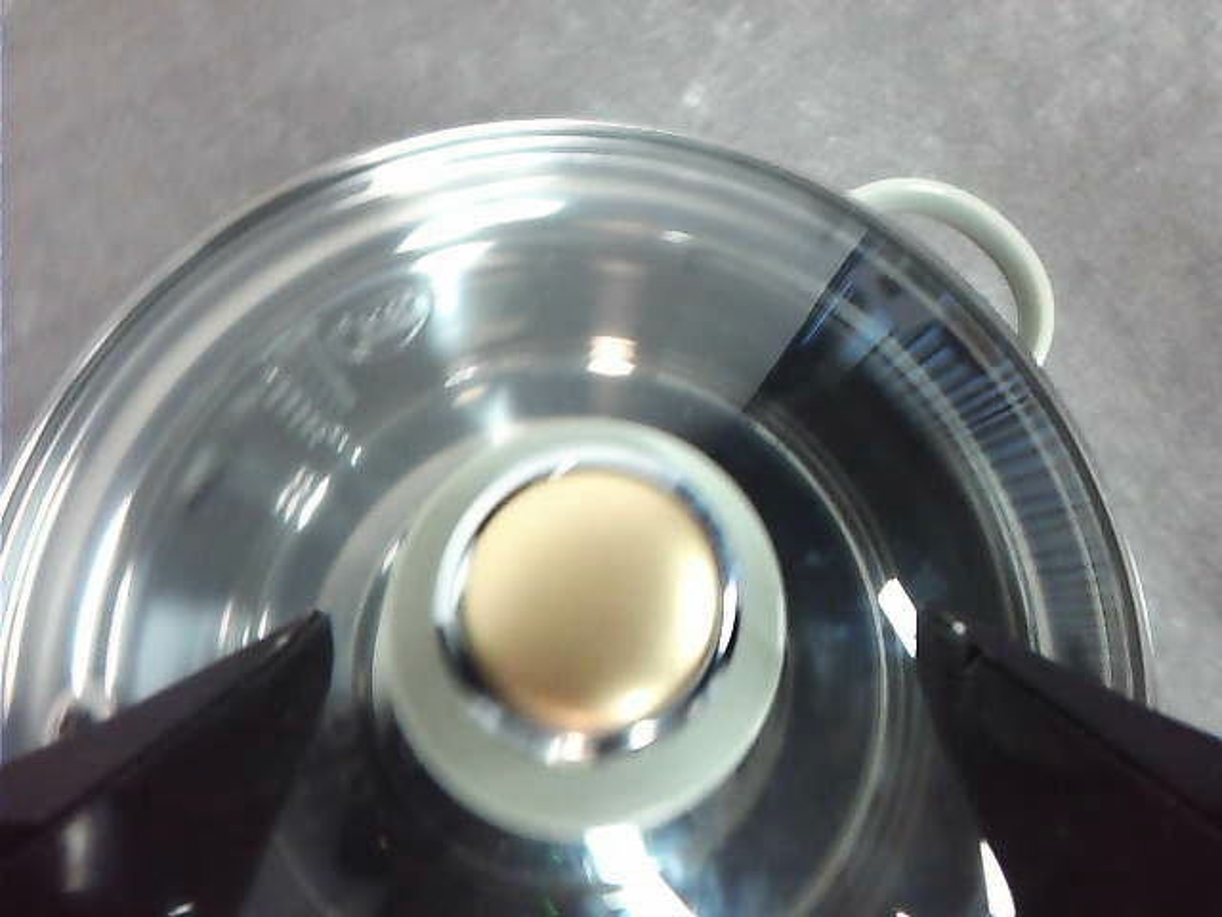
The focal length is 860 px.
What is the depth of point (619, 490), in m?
0.133
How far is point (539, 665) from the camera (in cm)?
12.4
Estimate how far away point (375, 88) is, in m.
0.380
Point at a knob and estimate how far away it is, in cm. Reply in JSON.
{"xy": [594, 652], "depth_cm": 12.5}
